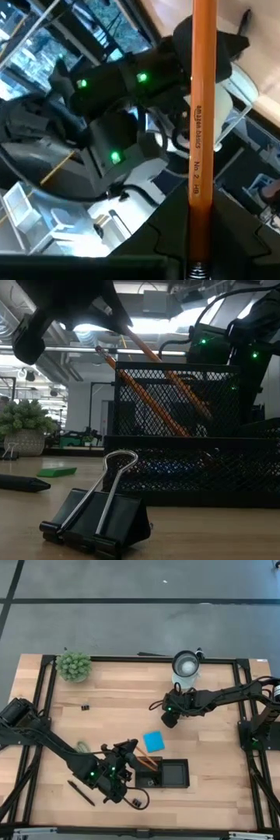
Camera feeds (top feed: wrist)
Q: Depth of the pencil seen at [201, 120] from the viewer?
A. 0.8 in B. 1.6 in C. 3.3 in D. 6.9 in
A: C
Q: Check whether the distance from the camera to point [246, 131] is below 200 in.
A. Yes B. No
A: A
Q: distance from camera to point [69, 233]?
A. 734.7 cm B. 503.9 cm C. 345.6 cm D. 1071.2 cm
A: C
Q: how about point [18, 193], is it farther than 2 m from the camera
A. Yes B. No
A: A
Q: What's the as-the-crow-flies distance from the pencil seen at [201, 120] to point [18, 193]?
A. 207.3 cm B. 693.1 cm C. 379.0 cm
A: C
